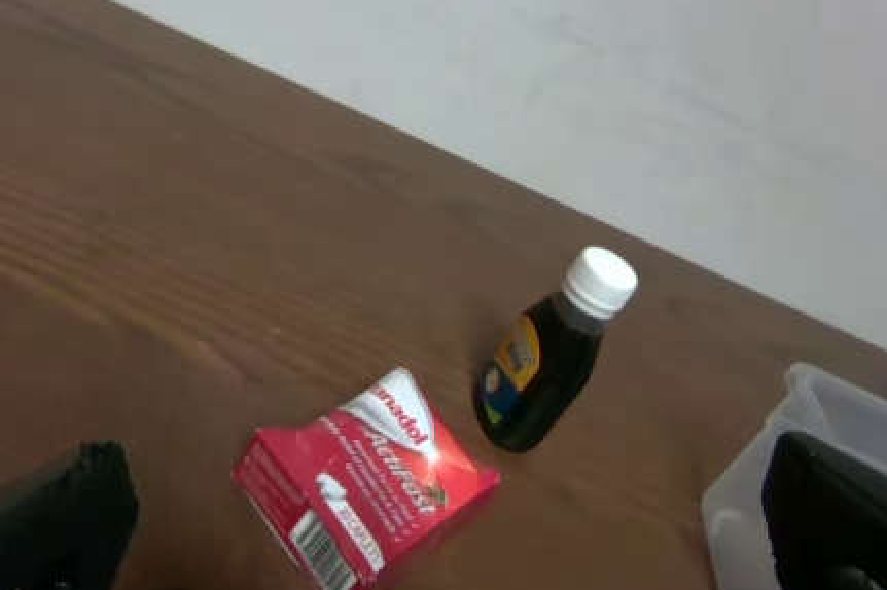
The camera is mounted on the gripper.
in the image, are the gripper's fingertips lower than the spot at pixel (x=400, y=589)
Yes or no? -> No.
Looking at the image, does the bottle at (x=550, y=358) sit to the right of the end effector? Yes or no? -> Yes
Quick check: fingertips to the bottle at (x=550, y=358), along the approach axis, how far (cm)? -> I'd say 19.1 cm.
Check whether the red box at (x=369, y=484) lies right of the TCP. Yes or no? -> No
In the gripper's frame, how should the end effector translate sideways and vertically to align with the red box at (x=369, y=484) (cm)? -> Shift 2.4 cm left and 12.3 cm down.
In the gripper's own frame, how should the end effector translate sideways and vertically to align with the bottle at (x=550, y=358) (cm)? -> Move the gripper 5.6 cm right and 12.1 cm down.
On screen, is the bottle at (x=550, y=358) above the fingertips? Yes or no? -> Yes.
